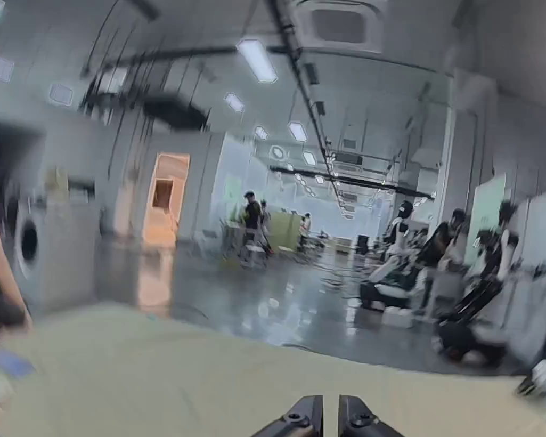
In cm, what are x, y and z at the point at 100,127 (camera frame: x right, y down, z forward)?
(-417.3, -229.2, 648.5)

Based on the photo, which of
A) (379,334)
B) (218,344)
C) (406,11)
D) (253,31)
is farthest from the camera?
(253,31)

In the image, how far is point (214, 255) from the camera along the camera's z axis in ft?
20.563

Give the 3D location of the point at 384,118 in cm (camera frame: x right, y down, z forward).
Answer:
(241.5, -237.1, 638.5)

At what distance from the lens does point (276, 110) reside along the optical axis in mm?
6815

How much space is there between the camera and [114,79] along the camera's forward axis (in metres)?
5.938

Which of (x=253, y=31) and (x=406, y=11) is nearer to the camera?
(x=406, y=11)

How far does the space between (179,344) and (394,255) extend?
11.325 feet

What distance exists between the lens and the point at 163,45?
4.985 m

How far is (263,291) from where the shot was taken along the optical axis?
4.049 metres

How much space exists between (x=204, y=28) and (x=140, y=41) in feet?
4.826

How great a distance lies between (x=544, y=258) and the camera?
204.7cm

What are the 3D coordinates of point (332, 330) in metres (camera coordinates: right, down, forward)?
(0.552, 1.076, 2.719)

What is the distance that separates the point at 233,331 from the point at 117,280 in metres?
1.885

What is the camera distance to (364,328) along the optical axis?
291.7 centimetres

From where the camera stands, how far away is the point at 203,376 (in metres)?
0.649

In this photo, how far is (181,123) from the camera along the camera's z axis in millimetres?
6914

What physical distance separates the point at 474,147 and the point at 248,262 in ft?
16.295

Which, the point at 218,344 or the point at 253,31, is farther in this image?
the point at 253,31

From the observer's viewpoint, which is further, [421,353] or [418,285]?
[418,285]

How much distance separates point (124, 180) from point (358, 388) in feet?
23.897

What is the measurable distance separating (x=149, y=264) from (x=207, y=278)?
1.097 m

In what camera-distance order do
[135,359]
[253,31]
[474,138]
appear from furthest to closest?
[474,138] → [253,31] → [135,359]
